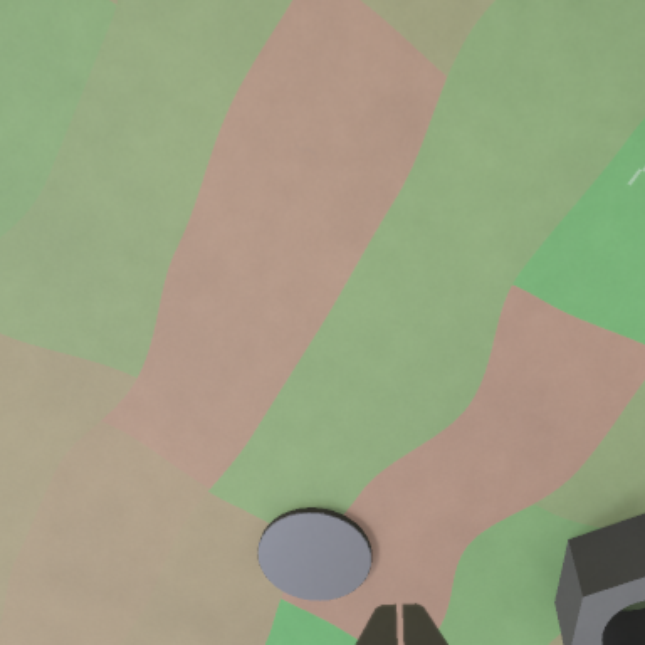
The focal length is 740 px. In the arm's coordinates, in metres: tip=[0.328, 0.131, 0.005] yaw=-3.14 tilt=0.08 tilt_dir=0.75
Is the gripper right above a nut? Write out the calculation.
Nut: pixel (640, 573)
Going straight down, the gripper lands at: (408, 382)
Gap right in the picture ≈ 0.045 m
Gap up in the picture ≈ -0.035 m
Picture right, in the arm's axes = (cos(yaw), sin(yaw)) = (cos(-3.14), sin(-3.14)) = (-1.000, -0.002)
Picture up, in the arm's axes = (-sin(yaw), cos(yaw)) = (0.002, -1.000)
Move = gap right × picture right + gap up × picture up = 0.045 × (-1.000, -0.002) + (-0.035) × (0.002, -1.000) = (-0.045, 0.035) m
Goal = tip + move = (0.328, 0.131) + (-0.045, 0.035) = (0.283, 0.166) m
Length of the move = √((-0.045)² + 0.035²) = 0.057 m
Lined up (within 0.02 m)? 0.057 ≥ 0.02, so no
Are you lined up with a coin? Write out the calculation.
Coin: pixel (314, 553)
Going straight down, the gripper lands at: (408, 382)
Gap right in the picture ≈ -0.022 m
Gap up in the picture ≈ -0.042 m
Picture right, in the arm's axes = (cos(yaw), sin(yaw)) = (cos(-3.14), sin(-3.14)) = (-1.000, -0.002)
Picture up, in the arm's axes = (-sin(yaw), cos(yaw)) = (0.002, -1.000)
Move = gap right × picture right + gap up × picture up = -0.022 × (-1.000, -0.002) + (-0.042) × (0.002, -1.000) = (0.022, 0.042) m
Goal = tip + move = (0.328, 0.131) + (0.022, 0.042) = (0.350, 0.173) m
Length of the move = √(0.022² + 0.042²) = 0.047 m
Lined up (within 0.02 m)? 0.047 ≥ 0.02, so no
